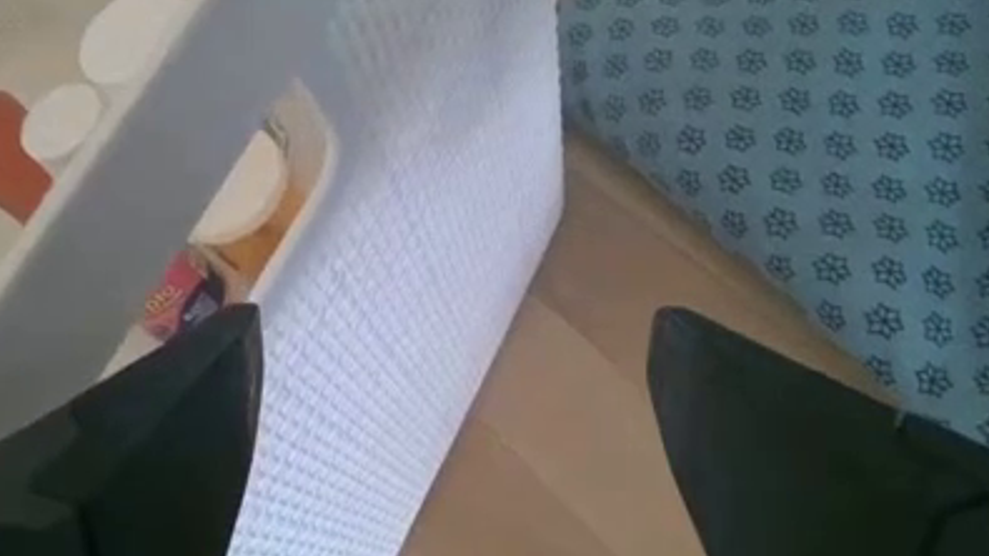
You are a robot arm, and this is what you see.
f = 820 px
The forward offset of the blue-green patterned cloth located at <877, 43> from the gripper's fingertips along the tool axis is 6.9 inches.
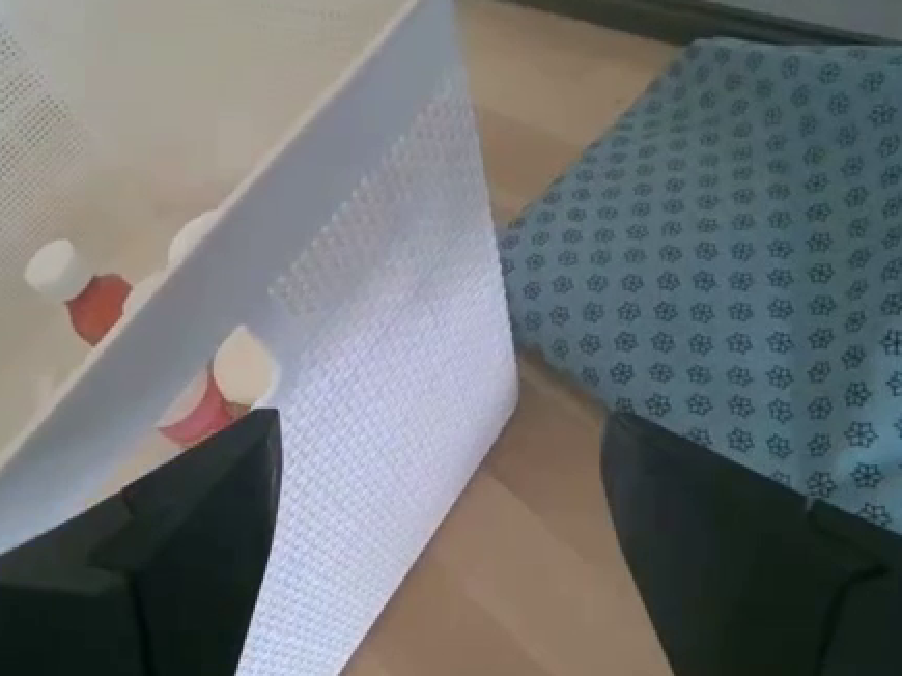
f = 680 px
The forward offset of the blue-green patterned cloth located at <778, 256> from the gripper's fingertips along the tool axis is 7.5 inches.
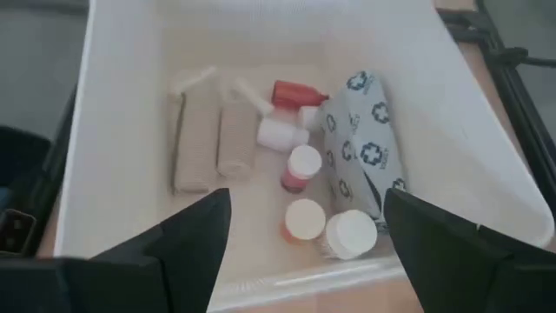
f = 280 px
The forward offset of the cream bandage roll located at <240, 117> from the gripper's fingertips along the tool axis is 11.6 inches.
